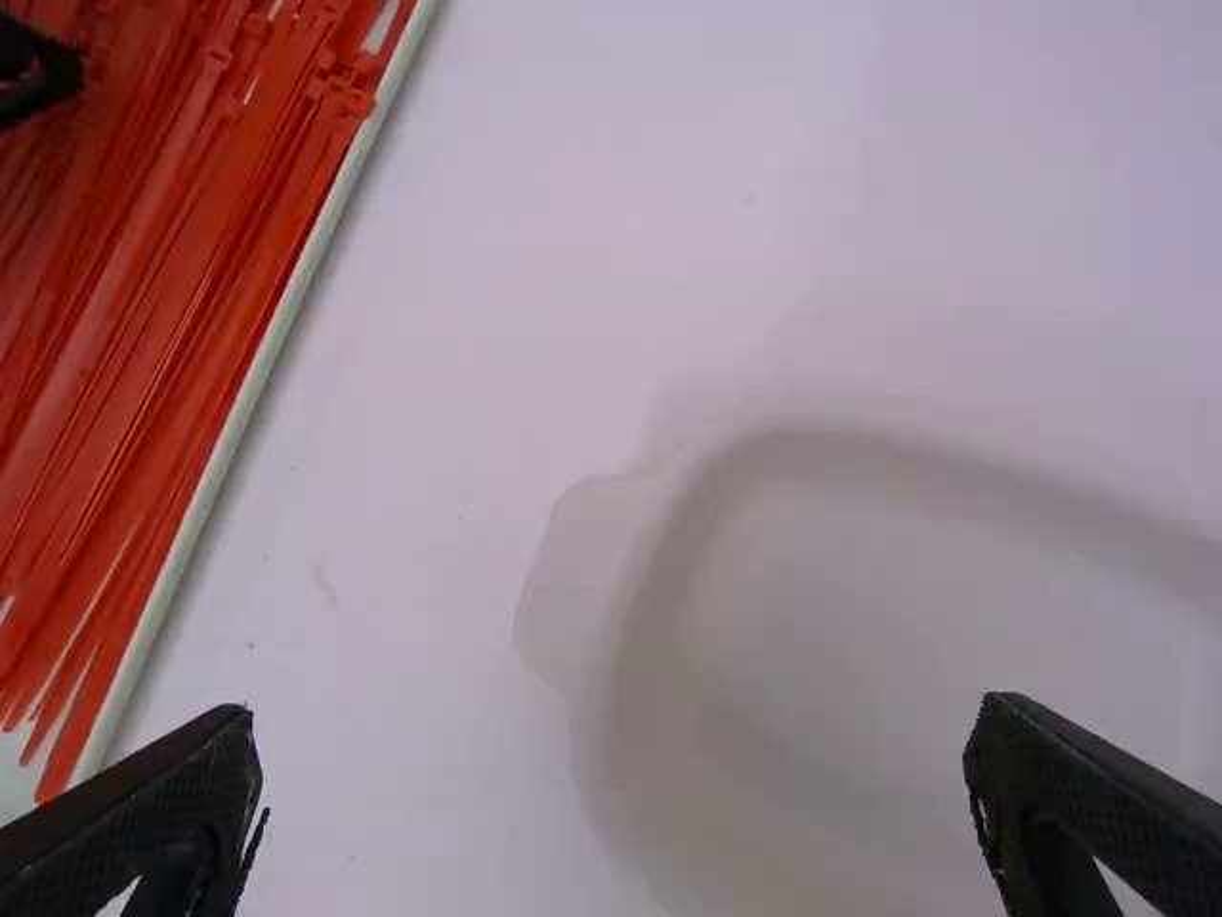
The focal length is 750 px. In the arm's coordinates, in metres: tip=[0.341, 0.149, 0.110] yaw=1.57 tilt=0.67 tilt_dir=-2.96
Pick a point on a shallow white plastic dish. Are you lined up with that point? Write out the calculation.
Shallow white plastic dish: at (774, 619)
Going straight down, the gripper lands at: (685, 669)
Error right in the image: about 0.027 m
Error up in the image: about 0.015 m
Image right, in the arm's axes = (cos(yaw), sin(yaw)) = (cos(1.57), sin(1.57)) = (0.001, 1.000)
Image up, in the arm's axes = (-sin(yaw), cos(yaw)) = (-1.000, 0.001)
Move = error right * image right + error up * image up = 0.027 * (0.001, 1.000) + 0.015 * (-1.000, 0.001) = (-0.015, 0.027) m
New position = tip + move = (0.341, 0.149) + (-0.015, 0.027) = (0.326, 0.176) m
Distance to move = sqrt((-0.015)^2 + 0.027^2) = 0.031 m
Lined up (within 0.02 m)? 0.031 >= 0.02, so no
